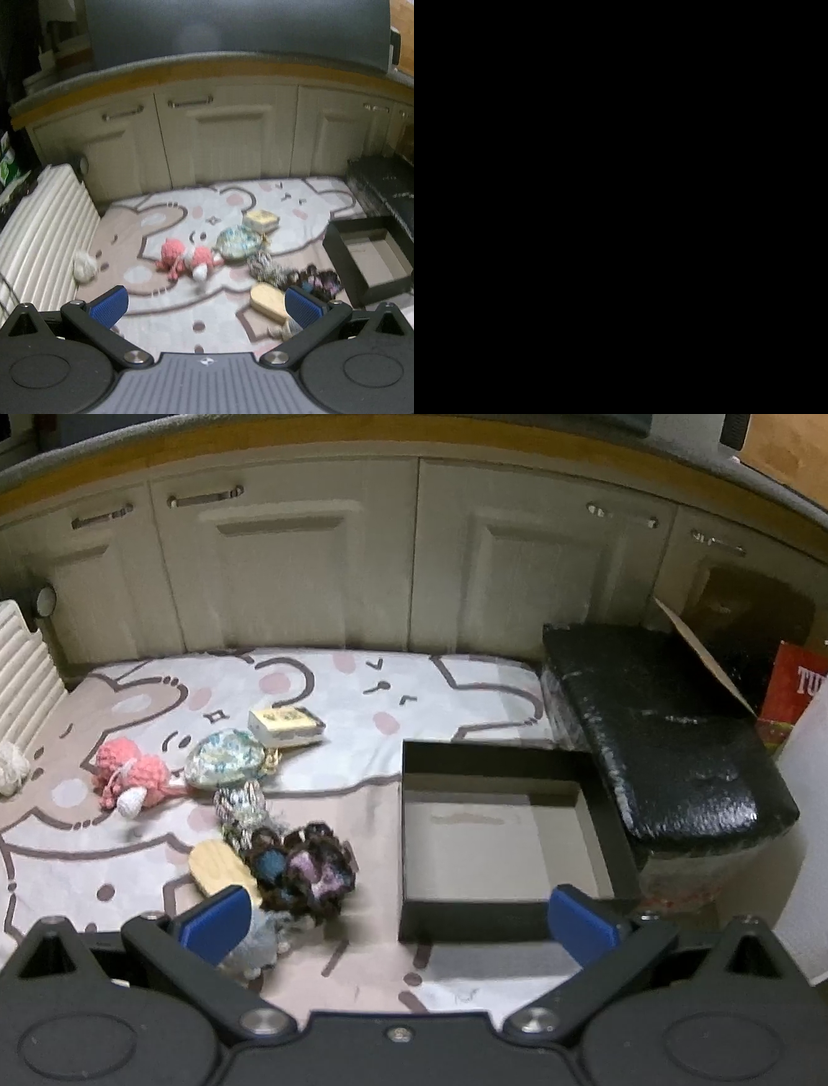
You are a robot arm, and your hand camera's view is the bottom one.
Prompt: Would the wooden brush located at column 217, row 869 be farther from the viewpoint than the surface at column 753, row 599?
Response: no

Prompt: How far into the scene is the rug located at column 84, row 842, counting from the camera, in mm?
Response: 393

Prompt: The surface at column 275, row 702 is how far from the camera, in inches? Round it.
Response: 22

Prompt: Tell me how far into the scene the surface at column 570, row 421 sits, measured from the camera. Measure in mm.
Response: 389

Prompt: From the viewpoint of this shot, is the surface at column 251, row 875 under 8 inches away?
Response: no

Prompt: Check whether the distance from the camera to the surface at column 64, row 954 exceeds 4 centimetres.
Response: yes

